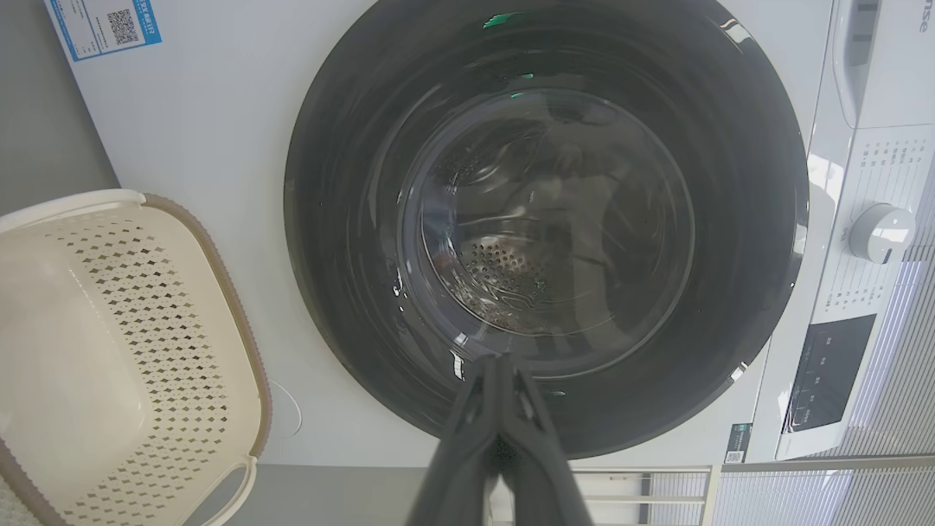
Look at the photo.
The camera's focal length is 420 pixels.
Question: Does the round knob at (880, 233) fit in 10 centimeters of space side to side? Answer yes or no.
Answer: Yes

